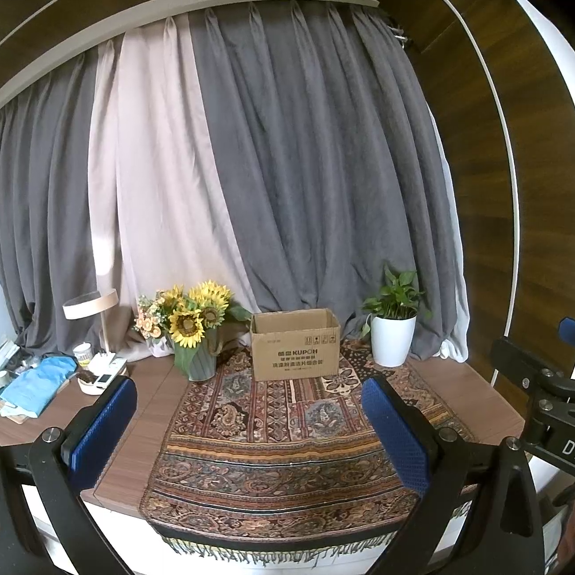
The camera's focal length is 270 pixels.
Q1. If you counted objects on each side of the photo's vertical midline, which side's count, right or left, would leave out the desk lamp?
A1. right

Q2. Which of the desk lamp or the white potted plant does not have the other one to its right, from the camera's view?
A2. the white potted plant

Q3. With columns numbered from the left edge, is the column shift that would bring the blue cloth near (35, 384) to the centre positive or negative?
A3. positive

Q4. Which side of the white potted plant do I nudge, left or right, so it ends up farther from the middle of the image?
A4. left

